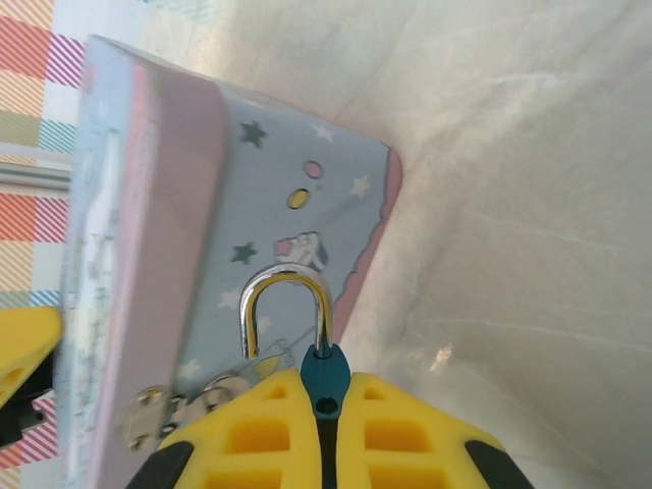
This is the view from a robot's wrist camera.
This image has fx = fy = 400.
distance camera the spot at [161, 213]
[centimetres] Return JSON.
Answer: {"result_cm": 8.4}
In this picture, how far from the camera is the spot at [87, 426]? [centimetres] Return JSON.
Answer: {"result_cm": 11.3}
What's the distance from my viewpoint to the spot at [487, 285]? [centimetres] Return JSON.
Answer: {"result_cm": 10.0}
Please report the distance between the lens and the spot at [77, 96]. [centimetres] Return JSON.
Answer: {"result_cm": 55.7}
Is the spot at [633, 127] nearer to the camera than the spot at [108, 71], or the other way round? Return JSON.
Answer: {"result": "spot at [633, 127]"}
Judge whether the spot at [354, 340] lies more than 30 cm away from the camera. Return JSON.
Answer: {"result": false}
